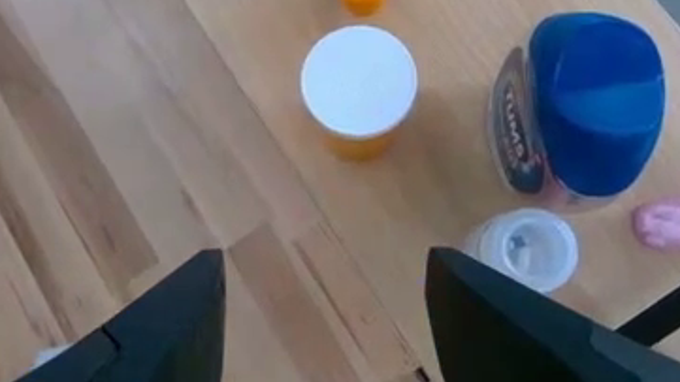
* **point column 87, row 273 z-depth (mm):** 436
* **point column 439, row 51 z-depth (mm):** 309
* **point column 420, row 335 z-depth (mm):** 288
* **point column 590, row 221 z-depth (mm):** 298
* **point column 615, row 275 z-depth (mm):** 293
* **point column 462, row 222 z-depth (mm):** 296
